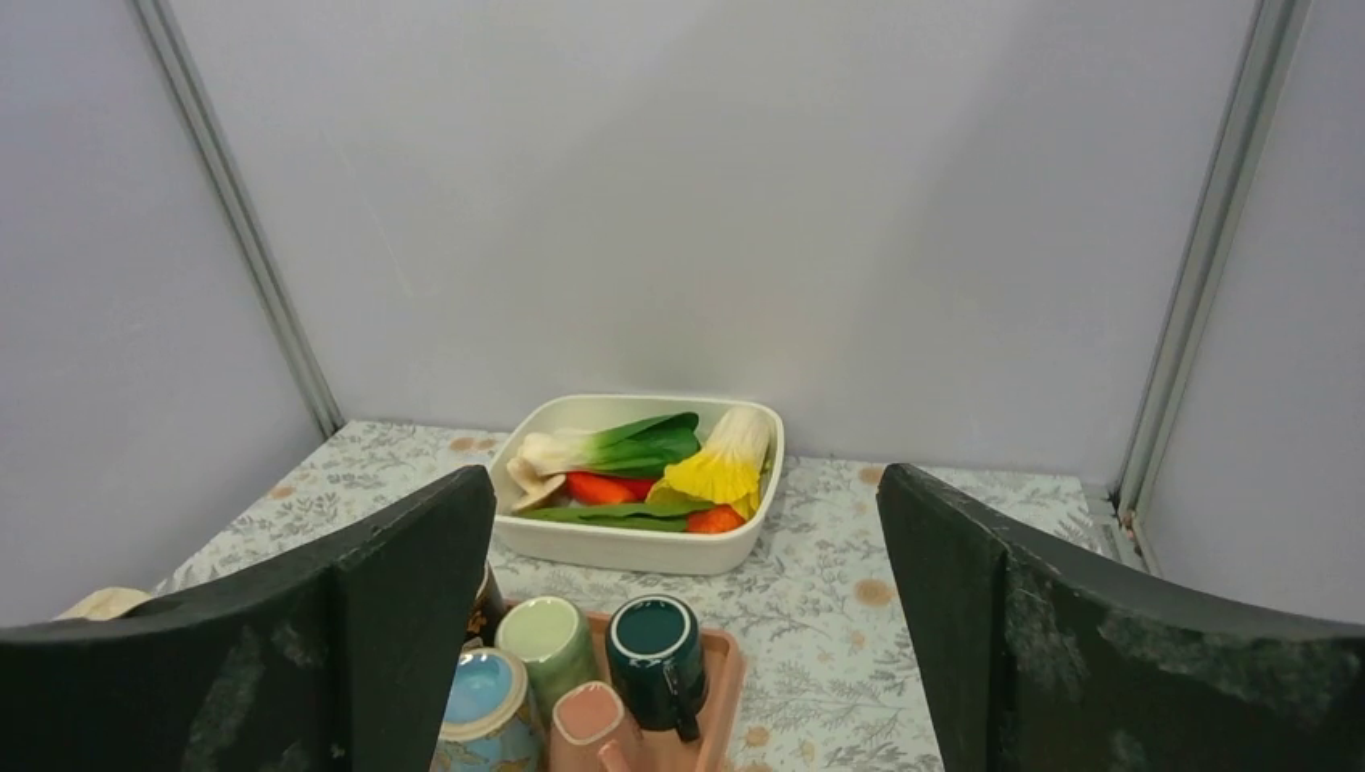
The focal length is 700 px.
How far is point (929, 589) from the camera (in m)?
0.12
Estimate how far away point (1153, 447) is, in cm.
81.1
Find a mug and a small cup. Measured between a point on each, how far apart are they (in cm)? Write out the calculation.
Mug: pixel (655, 660), depth ≈ 57.6 cm
Small cup: pixel (594, 730), depth ≈ 50.8 cm
Difference in the image plane ≈ 4.9 cm
Depth difference = 57.6 − 50.8 = 6.8 cm
Distance = √(difference in the image plane² + depth difference²) = √(4.9² + 6.8²) = 8.4 cm
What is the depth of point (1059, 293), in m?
0.77
